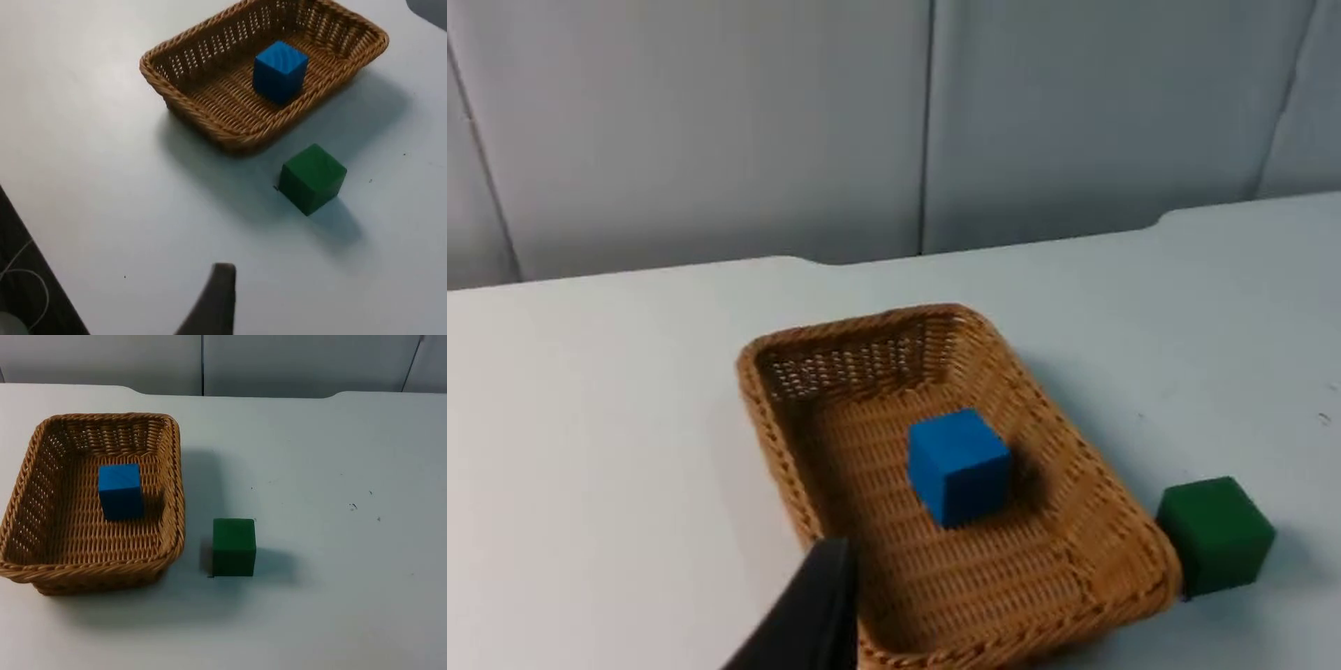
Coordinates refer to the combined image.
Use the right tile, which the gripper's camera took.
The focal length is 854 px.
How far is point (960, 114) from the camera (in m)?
0.839
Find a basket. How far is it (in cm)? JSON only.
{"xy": [854, 331], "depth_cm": 64.9}
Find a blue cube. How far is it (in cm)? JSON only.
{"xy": [960, 468], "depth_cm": 53.7}
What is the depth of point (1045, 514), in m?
0.575
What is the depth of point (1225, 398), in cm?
70.2
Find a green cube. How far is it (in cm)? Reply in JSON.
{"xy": [1214, 533], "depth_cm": 52.2}
